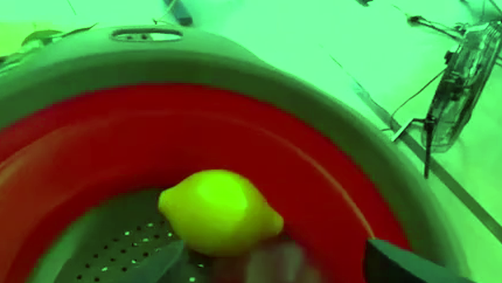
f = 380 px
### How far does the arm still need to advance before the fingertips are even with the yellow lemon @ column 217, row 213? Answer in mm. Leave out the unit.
63

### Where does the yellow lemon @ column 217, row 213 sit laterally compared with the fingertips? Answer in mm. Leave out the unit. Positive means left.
24

